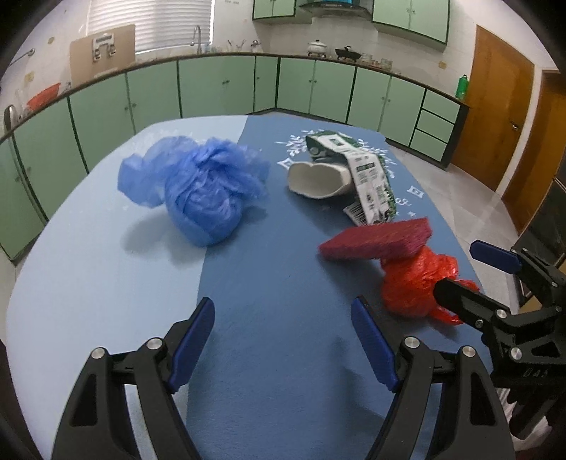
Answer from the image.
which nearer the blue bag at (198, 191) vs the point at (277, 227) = The blue bag at (198, 191).
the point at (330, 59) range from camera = 1631 millimeters.
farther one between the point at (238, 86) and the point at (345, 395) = The point at (238, 86).
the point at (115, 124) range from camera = 965 millimeters.
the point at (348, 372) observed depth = 113 millimeters.
